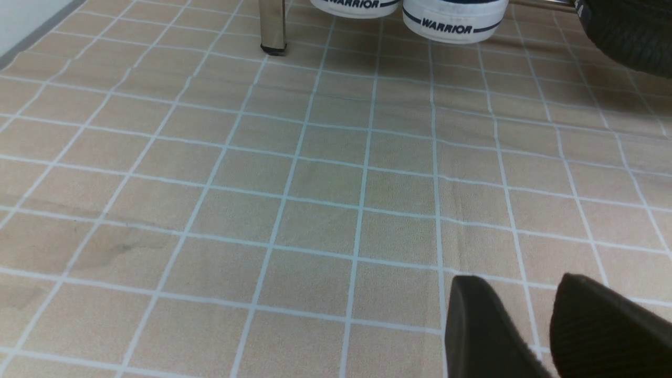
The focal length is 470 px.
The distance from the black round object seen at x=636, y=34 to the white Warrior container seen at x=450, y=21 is 5.7in.
